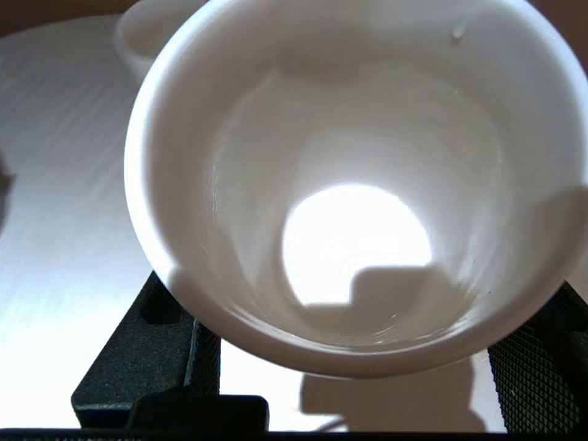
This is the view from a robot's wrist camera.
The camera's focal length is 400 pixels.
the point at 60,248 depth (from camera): 13.5 inches.
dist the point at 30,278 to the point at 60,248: 1.2 inches.
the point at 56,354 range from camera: 12.1 inches.
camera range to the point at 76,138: 15.5 inches.
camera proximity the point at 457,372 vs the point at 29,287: The point at 457,372.
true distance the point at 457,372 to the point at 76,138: 15.5 inches.
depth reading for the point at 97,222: 13.8 inches.
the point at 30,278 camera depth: 13.2 inches.
